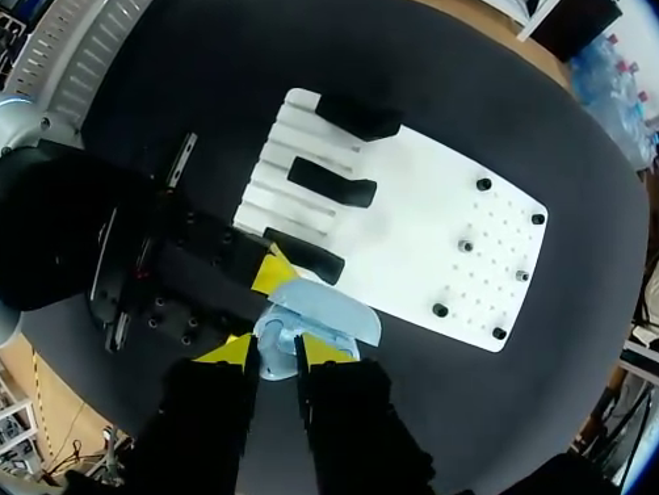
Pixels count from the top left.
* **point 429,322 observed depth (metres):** 0.24
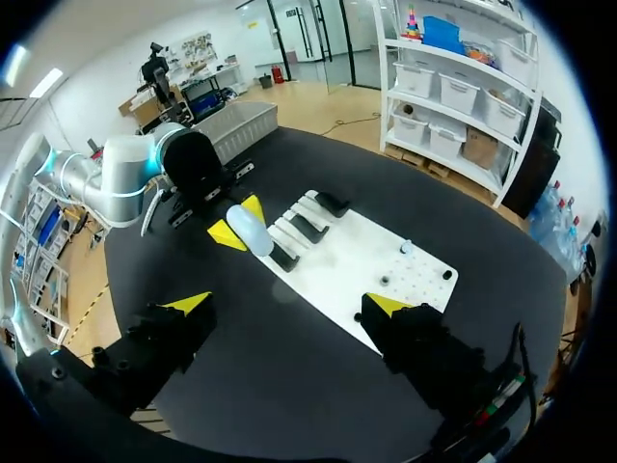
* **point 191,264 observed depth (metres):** 0.33
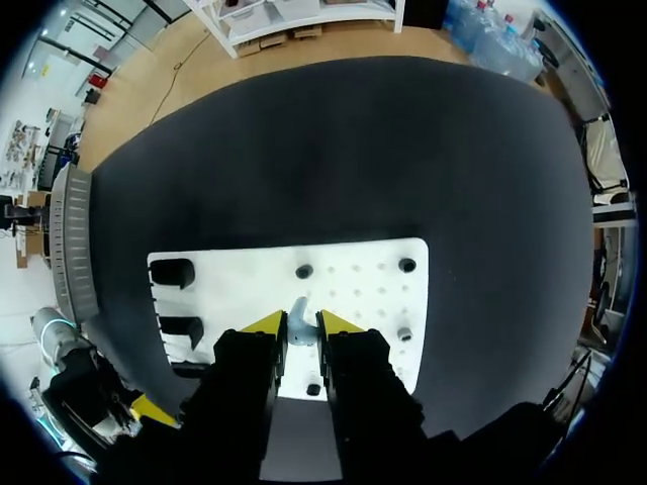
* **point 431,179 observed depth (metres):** 0.15
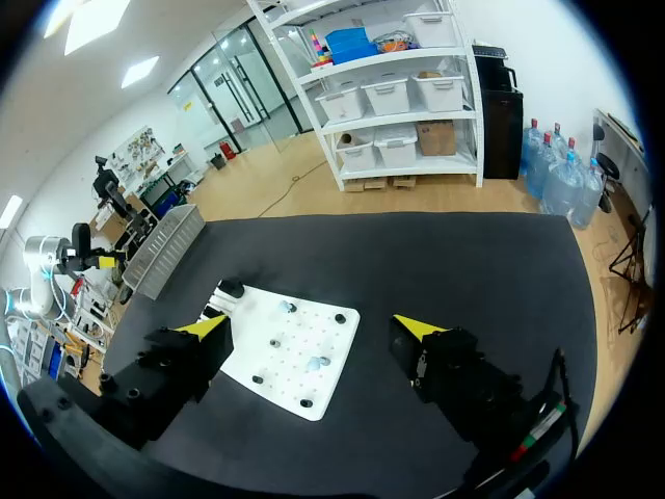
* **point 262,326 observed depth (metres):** 0.32
